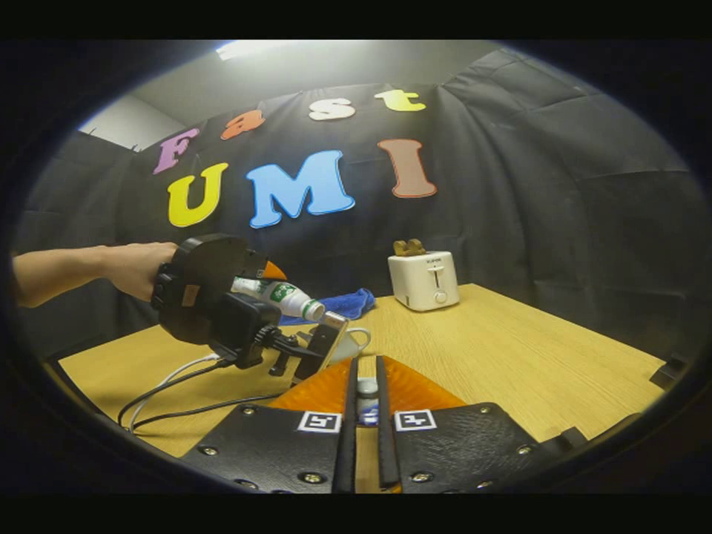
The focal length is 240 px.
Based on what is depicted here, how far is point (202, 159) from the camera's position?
0.78 m

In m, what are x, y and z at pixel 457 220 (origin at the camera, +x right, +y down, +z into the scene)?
(0.340, -0.178, 0.727)

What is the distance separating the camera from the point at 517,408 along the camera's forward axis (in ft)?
0.47

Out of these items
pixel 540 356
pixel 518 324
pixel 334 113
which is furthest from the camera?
pixel 334 113

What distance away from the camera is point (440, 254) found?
50.8cm

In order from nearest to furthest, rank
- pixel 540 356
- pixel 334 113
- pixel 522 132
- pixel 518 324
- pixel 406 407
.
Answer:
pixel 406 407 < pixel 540 356 < pixel 518 324 < pixel 522 132 < pixel 334 113

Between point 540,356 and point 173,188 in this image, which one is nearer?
point 540,356

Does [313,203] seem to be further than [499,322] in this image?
Yes

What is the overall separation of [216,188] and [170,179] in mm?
337

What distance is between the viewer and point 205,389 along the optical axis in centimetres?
25.0

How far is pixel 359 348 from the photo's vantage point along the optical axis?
0.36 metres

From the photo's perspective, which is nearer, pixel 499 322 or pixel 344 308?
pixel 499 322

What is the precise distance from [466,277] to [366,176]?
1.667ft

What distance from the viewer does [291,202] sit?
744 millimetres

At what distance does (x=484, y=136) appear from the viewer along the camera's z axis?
0.59 meters

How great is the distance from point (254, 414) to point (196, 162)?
3.747 ft

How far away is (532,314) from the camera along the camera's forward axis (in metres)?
0.35

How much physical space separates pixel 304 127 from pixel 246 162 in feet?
0.89

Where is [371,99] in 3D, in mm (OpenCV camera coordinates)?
(68, -762, 718)

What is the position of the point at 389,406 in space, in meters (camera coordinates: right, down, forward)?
(0.014, 0.066, 0.082)

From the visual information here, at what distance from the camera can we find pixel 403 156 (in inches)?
27.98

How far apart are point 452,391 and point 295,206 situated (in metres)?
0.72

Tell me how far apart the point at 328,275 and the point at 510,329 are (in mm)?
579
